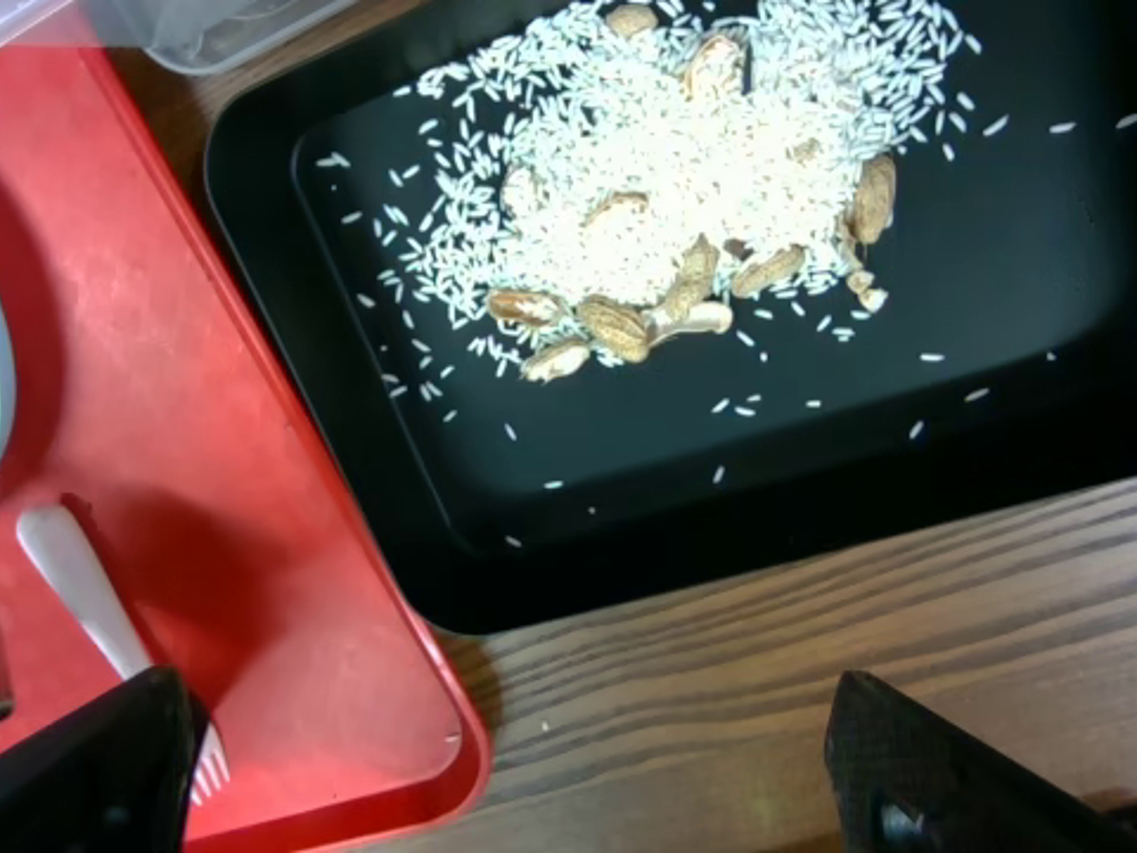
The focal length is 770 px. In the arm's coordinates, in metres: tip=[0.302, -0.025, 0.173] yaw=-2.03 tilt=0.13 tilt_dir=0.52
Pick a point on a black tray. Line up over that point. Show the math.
Black tray: pixel (1090, 316)
Spot straight below the gripper: (566, 345)
Offset right in the image ≈ 0.163 m
Offset up in the image ≈ 0.015 m
Image right, in the arm's axes = (cos(yaw), sin(yaw)) = (cos(-2.03), sin(-2.03)) = (-0.443, -0.896)
Image up, in the arm's axes = (-sin(yaw), cos(yaw)) = (0.896, -0.443)
Move = offset right × image right + offset up × image up = 0.163 × (-0.443, -0.896) + 0.015 × (0.896, -0.443) = (-0.059, -0.153) m
Goal = tip + move = (0.302, -0.025) + (-0.059, -0.153) = (0.243, -0.178) m
Length of the move = √((-0.059)² + (-0.153)²) = 0.164 m
Lined up to begin with (within 0.02 m)? 0.164 ≥ 0.02, so no
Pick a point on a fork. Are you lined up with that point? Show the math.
Fork: pixel (53, 541)
Spot straight below the gripper: (566, 345)
Offset right in the image ≈ -0.211 m
Offset up in the image ≈ -0.091 m
Image right, in the arm's axes = (cos(yaw), sin(yaw)) = (cos(-2.03), sin(-2.03)) = (-0.443, -0.896)
Image up, in the arm's axes = (-sin(yaw), cos(yaw)) = (0.896, -0.443)
Move = offset right × image right + offset up × image up = -0.211 × (-0.443, -0.896) + (-0.091) × (0.896, -0.443) = (0.012, 0.229) m
Goal = tip + move = (0.302, -0.025) + (0.012, 0.229) = (0.314, 0.204) m
Length of the move = √(0.012² + 0.229²) = 0.229 m
Lined up (within 0.02 m)? 0.229 ≥ 0.02, so no
